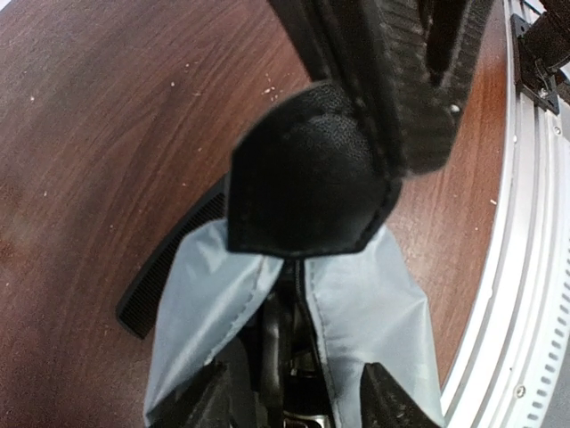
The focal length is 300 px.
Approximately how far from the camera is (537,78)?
0.827ft

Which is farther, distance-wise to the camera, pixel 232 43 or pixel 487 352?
pixel 232 43

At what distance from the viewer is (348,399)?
9.8 centimetres

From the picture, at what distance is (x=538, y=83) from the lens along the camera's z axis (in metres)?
0.249

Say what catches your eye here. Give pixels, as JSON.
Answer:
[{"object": "comb", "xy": [165, 275]}]

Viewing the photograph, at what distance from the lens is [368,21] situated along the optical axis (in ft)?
0.103

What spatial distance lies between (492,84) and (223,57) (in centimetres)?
26.9

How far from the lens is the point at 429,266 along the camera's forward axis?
18.7 centimetres

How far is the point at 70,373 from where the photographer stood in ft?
0.472

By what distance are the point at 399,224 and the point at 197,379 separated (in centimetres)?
15.9

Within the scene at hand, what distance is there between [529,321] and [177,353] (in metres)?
0.252

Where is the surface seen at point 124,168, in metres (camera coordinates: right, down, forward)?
(-0.117, -0.037, 0.184)

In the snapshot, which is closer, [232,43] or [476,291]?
[476,291]

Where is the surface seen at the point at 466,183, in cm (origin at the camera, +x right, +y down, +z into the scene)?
(13.6, -3.1, 20.8)

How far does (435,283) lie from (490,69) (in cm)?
25.3

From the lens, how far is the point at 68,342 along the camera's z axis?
0.149 metres

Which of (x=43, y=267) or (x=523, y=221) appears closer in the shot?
(x=43, y=267)

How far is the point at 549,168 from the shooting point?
22.4cm
